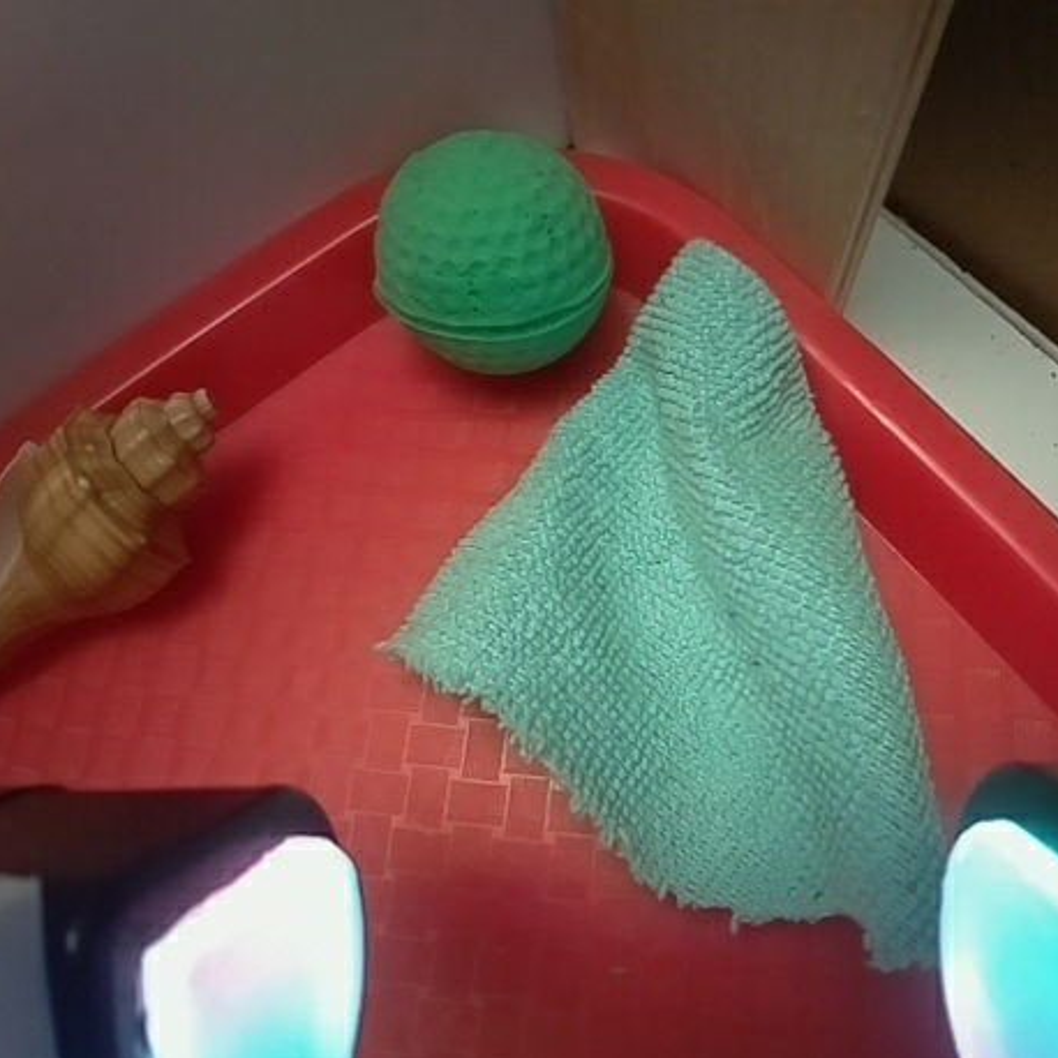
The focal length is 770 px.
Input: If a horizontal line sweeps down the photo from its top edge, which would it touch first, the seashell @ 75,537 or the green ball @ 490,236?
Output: The green ball
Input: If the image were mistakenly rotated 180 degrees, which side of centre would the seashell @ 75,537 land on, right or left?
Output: Right
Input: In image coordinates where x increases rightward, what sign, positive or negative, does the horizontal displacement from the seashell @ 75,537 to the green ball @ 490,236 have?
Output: Positive
